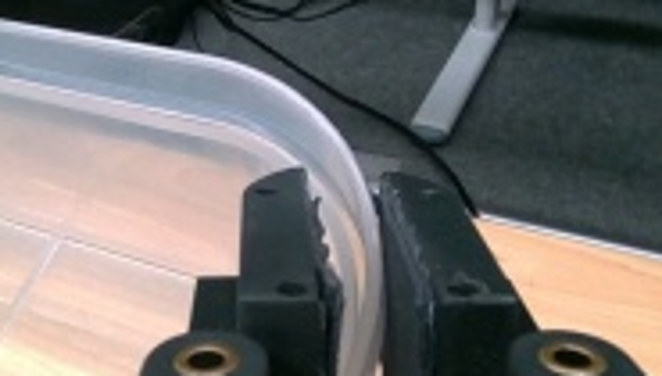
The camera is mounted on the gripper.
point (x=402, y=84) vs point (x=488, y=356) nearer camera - Point (x=488, y=356)
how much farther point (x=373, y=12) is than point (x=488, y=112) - 0.29 metres
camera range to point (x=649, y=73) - 1.48 metres
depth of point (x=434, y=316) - 0.08 metres
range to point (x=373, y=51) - 1.58 metres
